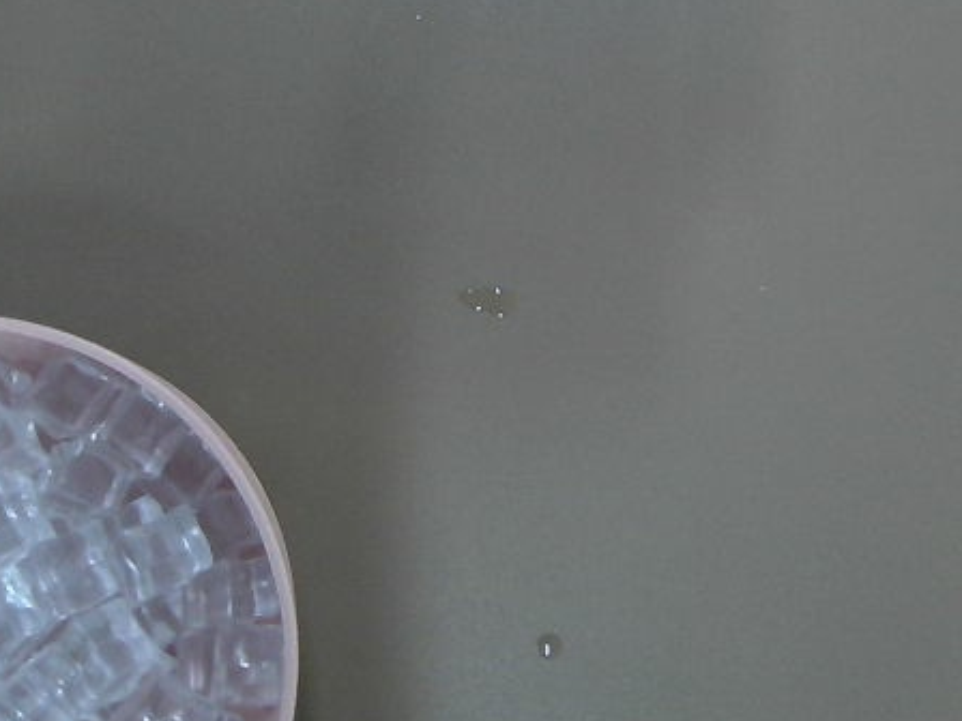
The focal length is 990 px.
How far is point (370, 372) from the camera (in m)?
0.382
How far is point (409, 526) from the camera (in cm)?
37.9
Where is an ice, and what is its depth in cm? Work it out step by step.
Position in the image: (226, 664)
Edges: (229, 625), (229, 704)
Apparent size = 704 - 625 = 79 px
True size ≈ 2.4 cm
Distance = focal length · true size / apparent size = 990 · 2.4 / 79 = 30.1 cm
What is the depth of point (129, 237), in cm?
38.1
